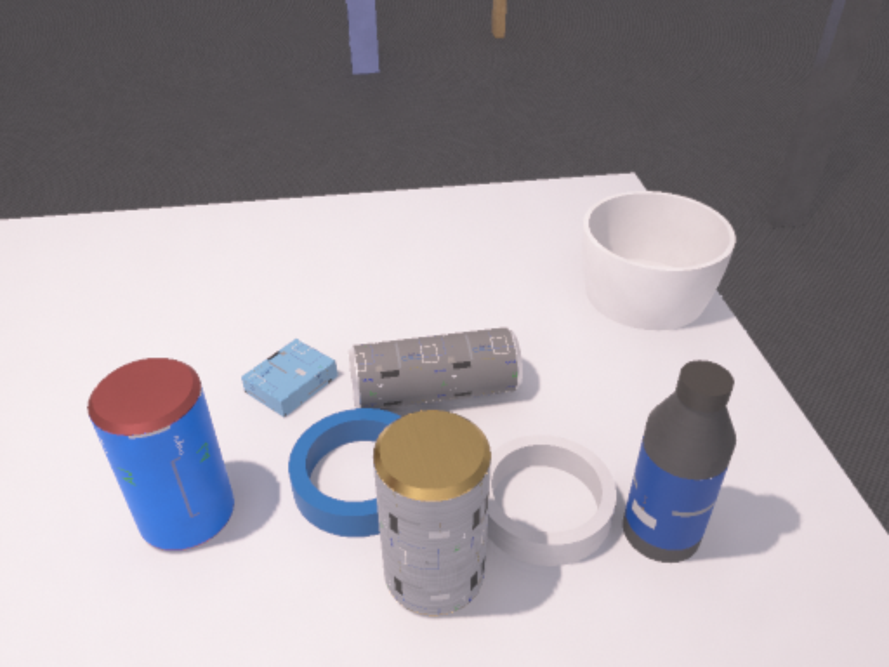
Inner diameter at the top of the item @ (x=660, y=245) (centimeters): 12.5 cm
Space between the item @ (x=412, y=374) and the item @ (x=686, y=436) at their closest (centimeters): 12.5 cm
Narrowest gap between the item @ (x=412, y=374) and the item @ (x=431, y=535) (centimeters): 10.7 cm
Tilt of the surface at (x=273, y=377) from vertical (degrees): 90 deg
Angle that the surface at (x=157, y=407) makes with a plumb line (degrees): 89 deg
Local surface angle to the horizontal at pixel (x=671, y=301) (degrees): 82 deg
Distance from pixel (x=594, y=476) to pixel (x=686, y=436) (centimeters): 11.2 cm
